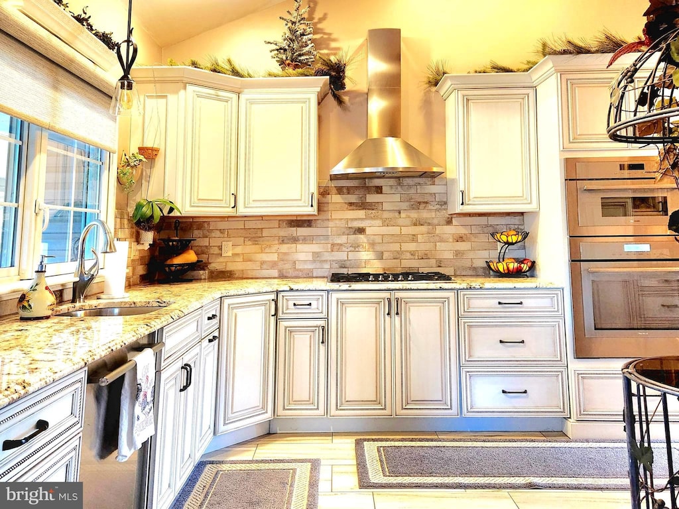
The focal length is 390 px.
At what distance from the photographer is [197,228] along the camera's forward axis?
312 centimetres

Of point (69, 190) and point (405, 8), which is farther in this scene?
point (405, 8)

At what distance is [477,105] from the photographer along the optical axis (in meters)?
2.88

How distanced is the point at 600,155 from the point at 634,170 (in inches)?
8.4

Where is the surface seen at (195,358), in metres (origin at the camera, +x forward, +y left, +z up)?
(1.89, 0.70, -0.51)

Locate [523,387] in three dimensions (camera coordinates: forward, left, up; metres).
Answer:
(2.49, -1.18, -0.85)

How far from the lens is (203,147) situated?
273cm

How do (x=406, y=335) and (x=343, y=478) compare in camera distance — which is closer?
(x=343, y=478)

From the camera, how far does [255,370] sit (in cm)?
239

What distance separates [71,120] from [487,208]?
2595mm

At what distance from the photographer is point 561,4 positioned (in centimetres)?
320

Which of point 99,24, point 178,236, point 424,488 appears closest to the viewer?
point 424,488

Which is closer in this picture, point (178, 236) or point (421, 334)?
point (421, 334)

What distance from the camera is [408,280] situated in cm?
269

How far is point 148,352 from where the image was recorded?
1339 millimetres

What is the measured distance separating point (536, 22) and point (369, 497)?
145 inches

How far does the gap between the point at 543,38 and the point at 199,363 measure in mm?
3552

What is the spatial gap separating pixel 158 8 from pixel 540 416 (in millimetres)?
3807

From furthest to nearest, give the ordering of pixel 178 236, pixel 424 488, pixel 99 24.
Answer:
1. pixel 178 236
2. pixel 99 24
3. pixel 424 488

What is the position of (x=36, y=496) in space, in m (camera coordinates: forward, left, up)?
(0.85, 0.66, -0.53)

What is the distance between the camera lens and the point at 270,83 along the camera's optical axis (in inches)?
112

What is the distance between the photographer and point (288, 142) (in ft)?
9.32

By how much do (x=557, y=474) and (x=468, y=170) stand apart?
196cm
